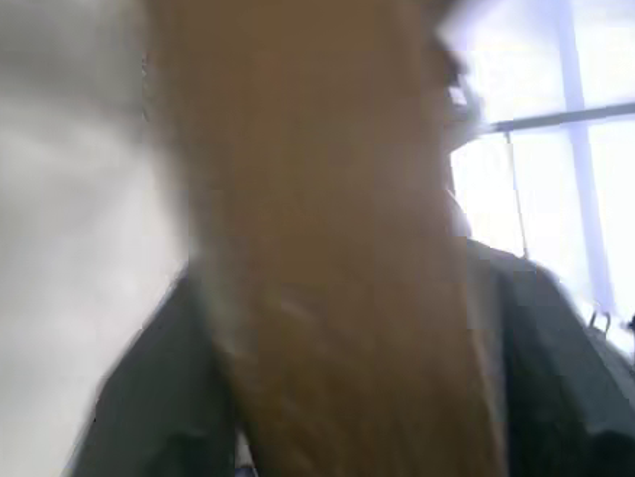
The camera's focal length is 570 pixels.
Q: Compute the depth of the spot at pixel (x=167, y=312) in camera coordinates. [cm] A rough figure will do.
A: 7
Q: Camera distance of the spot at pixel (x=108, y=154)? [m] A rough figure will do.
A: 0.22
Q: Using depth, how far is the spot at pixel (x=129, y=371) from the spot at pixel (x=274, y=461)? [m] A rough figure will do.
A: 0.02
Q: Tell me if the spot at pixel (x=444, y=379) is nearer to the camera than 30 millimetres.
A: no
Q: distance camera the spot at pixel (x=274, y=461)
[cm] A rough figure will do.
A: 7
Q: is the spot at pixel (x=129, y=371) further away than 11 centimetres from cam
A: no
